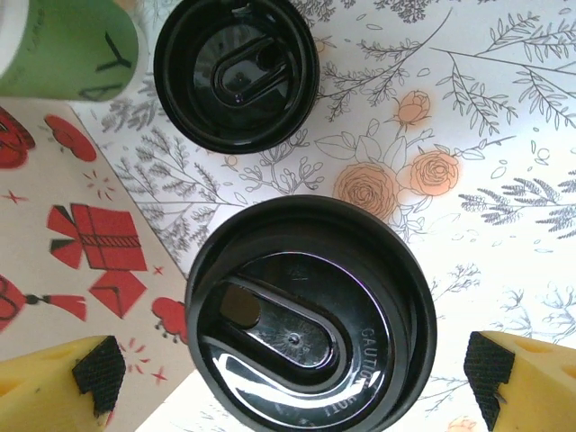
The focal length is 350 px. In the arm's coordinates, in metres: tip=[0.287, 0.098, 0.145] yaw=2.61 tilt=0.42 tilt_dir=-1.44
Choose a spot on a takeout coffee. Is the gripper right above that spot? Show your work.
Takeout coffee: pixel (308, 310)
Going straight down, the gripper lands at: (311, 319)
Gap right in the image: about -0.001 m
Gap up in the image: about 0.003 m
Image right, in the arm's axes = (cos(yaw), sin(yaw)) = (cos(2.61), sin(2.61)) = (-0.862, 0.507)
Image up, in the arm's axes = (-sin(yaw), cos(yaw)) = (-0.507, -0.862)
Move = gap right * image right + gap up * image up = -0.001 * (-0.862, 0.507) + 0.003 * (-0.507, -0.862) = (-0.001, -0.003) m
Target = tip + move = (0.287, 0.098) + (-0.001, -0.003) = (0.286, 0.095) m
Length of the move = sqrt((-0.001)^2 + (-0.003)^2) = 0.003 m
Lined up (within 0.02 m)? 0.003 < 0.02, so yes
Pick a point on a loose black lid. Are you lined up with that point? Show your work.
Loose black lid: pixel (236, 72)
Going straight down, the gripper lands at: (311, 319)
Gap right in the image: about -0.063 m
Gap up in the image: about 0.108 m
Image right, in the arm's axes = (cos(yaw), sin(yaw)) = (cos(2.61), sin(2.61)) = (-0.862, 0.507)
Image up, in the arm's axes = (-sin(yaw), cos(yaw)) = (-0.507, -0.862)
Move = gap right * image right + gap up * image up = -0.063 * (-0.862, 0.507) + 0.108 * (-0.507, -0.862) = (0.000, -0.125) m
Target = tip + move = (0.287, 0.098) + (0.000, -0.125) = (0.287, -0.027) m
Length of the move = sqrt(0.000^2 + (-0.125)^2) = 0.125 m
Lined up (within 0.02 m)? 0.125 >= 0.02, so no
